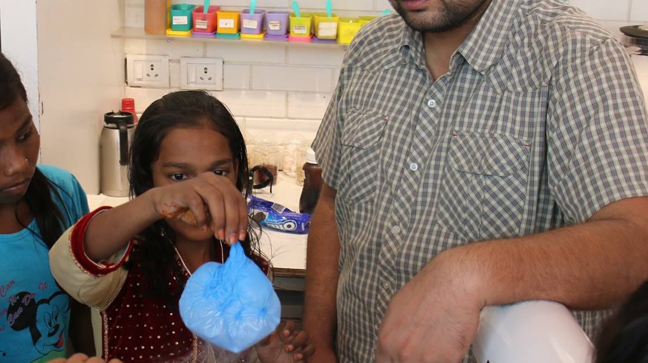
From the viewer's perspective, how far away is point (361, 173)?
176 centimetres

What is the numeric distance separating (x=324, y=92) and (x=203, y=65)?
51 cm

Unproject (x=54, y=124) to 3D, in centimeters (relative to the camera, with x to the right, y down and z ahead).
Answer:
(-88, -19, 285)

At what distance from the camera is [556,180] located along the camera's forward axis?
1.54 m

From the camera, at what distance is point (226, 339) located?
1.39 metres

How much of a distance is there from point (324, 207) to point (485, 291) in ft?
2.75

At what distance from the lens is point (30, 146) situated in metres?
1.81

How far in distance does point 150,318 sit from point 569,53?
911 millimetres

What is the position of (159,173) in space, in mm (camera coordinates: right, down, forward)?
(-343, -16, 1836)

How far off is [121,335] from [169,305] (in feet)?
0.37

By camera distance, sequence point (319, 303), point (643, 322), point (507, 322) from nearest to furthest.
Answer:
1. point (643, 322)
2. point (507, 322)
3. point (319, 303)

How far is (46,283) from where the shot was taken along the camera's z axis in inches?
74.3

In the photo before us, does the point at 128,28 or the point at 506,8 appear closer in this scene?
the point at 506,8

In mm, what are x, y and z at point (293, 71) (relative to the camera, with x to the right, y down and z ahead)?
(-126, -447, 3650)

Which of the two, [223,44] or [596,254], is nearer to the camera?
[596,254]

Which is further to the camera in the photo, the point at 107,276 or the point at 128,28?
the point at 128,28

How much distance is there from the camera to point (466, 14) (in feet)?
5.28

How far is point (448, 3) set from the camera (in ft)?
5.20

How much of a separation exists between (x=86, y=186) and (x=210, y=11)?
852 mm

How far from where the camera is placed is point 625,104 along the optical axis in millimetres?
1460

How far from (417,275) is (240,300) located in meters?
0.34

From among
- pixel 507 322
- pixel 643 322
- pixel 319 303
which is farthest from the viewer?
pixel 319 303

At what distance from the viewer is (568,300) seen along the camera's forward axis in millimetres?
1187
